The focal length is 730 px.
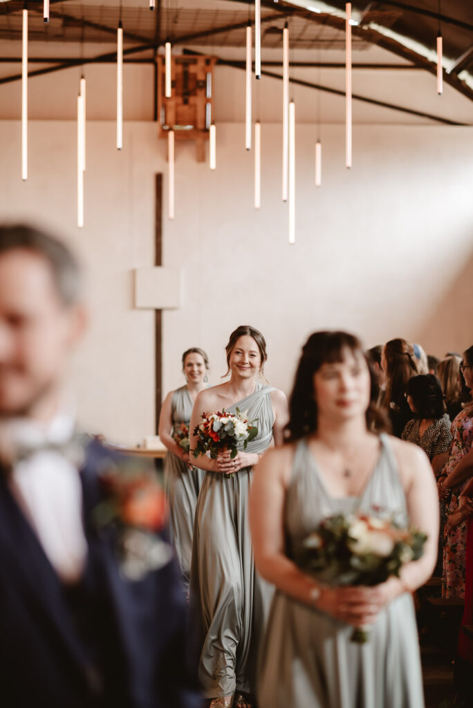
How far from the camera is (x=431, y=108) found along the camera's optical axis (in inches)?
422

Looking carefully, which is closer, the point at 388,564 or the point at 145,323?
the point at 388,564

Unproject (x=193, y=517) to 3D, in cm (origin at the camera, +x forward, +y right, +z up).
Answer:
(684, -40, -153)

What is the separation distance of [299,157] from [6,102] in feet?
13.9

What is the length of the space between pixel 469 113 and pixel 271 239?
349 centimetres

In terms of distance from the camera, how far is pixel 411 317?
10.6 m

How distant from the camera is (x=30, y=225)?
1150mm

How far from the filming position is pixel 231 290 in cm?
1050

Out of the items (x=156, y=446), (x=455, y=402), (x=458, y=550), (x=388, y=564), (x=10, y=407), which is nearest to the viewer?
(x=10, y=407)

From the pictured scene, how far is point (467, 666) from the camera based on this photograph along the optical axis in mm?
4344

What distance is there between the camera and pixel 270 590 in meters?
4.20

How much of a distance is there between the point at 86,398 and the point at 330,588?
27.7 feet

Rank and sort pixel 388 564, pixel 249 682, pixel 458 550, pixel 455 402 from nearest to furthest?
1. pixel 388 564
2. pixel 249 682
3. pixel 458 550
4. pixel 455 402

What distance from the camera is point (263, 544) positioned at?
214cm

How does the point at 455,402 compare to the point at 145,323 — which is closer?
the point at 455,402

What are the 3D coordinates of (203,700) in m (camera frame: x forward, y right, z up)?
(3.99, -0.18, -1.89)

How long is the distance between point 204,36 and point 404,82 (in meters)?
2.99

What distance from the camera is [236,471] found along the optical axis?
4441 mm

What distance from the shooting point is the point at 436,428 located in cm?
527

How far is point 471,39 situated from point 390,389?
4.72 metres

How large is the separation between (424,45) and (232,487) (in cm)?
708

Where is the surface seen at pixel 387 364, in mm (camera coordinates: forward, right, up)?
(5805, 1199, -85)

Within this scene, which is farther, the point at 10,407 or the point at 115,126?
the point at 115,126
